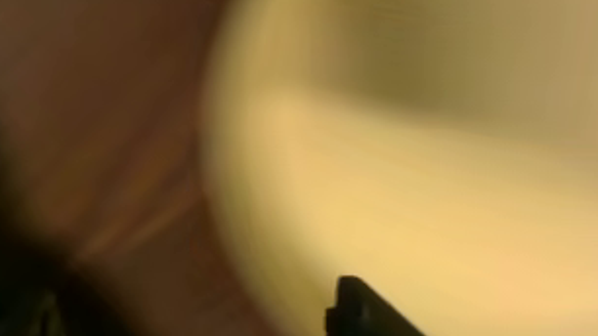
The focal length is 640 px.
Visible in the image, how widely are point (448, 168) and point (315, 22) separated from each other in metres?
0.070

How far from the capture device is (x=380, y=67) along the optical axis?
22.8 centimetres

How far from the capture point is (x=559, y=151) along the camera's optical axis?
0.209 m

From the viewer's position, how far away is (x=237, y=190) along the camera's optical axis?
24.2 centimetres

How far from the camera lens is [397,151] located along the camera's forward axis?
0.224 metres

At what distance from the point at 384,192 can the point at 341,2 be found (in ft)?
0.230

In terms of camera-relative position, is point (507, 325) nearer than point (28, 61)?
Yes

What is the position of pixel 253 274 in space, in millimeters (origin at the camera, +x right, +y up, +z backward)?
(-18, -38, -237)

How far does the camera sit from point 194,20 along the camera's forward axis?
25.4 cm

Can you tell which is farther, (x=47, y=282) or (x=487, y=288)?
(x=47, y=282)

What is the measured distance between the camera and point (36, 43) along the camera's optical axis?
280mm

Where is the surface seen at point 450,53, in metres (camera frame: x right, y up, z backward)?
(0.049, 0.039, -0.221)

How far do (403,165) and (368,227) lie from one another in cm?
2.4

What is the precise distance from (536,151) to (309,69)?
0.078 meters

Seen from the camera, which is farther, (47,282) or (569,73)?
(47,282)

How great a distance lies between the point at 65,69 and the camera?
27.3 centimetres

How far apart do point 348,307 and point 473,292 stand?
0.135m

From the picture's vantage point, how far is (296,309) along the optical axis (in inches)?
9.11

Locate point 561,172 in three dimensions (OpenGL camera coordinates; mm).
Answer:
(77, -1, -208)

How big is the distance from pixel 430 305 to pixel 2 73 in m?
0.214

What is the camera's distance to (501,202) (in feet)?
0.699
